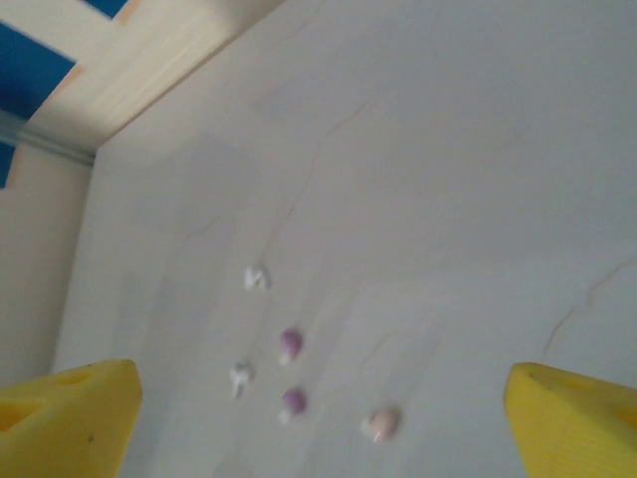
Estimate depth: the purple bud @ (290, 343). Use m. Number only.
0.357
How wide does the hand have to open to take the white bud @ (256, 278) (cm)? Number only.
2.7
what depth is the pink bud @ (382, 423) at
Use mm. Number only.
281
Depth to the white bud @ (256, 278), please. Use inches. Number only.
15.7
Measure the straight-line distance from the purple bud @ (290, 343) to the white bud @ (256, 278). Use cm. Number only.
7.9
